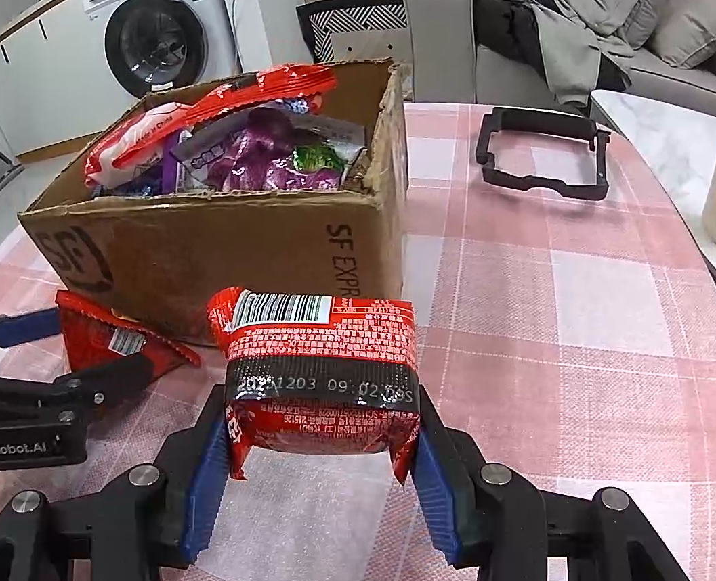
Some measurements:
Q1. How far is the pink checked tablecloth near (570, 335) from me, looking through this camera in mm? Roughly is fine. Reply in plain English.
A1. The camera sees the pink checked tablecloth near (570, 335) at a depth of 225 mm.

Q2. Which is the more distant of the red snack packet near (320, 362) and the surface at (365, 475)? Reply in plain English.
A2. Checking the red snack packet near (320, 362) against the surface at (365, 475), the farther from the camera turns out to be the surface at (365, 475).

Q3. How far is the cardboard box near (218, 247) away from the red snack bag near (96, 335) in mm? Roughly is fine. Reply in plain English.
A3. The estimated distance from the red snack bag near (96, 335) to the cardboard box near (218, 247) is 85 mm.

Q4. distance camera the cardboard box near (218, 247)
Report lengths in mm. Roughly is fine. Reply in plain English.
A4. Relative to the camera, the cardboard box near (218, 247) sits at a depth of 173 mm.

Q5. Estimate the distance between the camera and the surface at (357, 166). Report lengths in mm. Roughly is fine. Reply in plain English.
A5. The surface at (357, 166) lies at roughly 171 mm from the camera.

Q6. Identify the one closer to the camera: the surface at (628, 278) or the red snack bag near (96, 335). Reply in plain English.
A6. Between the surface at (628, 278) and the red snack bag near (96, 335), the one more in the foreground is the red snack bag near (96, 335).

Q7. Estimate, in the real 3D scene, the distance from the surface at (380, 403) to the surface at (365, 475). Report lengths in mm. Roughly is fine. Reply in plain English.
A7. The vector from the surface at (380, 403) to the surface at (365, 475) has a length of 105 mm.

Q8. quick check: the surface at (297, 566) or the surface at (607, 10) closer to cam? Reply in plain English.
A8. In the comparison between the surface at (297, 566) and the surface at (607, 10), the closer to the camera is the surface at (297, 566).

